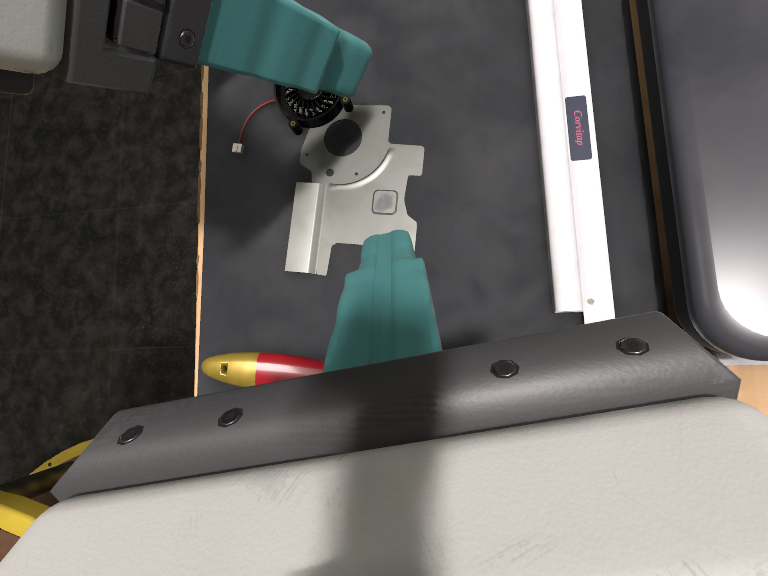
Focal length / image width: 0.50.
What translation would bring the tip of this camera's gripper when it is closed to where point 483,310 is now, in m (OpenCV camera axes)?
(0.051, 0.027, 0.031)

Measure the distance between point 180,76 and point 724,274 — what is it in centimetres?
138.0

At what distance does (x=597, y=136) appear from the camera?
0.22 m

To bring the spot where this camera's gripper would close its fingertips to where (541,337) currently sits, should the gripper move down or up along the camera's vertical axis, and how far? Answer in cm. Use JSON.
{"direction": "down", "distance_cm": 2.4}

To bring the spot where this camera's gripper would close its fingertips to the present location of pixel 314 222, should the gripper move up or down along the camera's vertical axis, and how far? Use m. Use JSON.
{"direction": "up", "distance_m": 0.024}

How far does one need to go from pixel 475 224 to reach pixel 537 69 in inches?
3.65

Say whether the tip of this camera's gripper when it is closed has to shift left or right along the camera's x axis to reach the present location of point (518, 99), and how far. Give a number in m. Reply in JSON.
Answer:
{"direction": "right", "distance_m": 0.074}

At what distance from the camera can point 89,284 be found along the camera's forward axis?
1124 mm

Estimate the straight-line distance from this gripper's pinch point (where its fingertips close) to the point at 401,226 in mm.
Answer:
48

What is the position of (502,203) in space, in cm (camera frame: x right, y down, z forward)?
(6.6, -4.7, 22.2)

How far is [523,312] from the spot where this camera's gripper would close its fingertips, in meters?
0.08

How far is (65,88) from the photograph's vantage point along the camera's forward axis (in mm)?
1219

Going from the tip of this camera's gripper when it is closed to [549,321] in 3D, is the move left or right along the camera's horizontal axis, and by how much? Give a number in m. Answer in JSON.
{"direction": "right", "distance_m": 0.085}

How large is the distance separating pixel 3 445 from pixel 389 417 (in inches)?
60.90

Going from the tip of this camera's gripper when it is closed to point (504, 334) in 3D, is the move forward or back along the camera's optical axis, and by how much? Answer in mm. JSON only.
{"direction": "forward", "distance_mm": 28}

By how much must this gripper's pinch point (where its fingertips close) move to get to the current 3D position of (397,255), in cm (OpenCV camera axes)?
(0.2, 0.2, -3.4)

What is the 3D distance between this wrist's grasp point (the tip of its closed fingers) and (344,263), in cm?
5.3

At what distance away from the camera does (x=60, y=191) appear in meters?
1.18

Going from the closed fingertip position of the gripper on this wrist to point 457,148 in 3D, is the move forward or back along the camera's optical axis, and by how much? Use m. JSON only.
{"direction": "forward", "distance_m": 0.044}

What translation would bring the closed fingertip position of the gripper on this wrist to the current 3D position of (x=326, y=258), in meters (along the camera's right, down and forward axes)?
(-0.037, -0.003, 0.048)
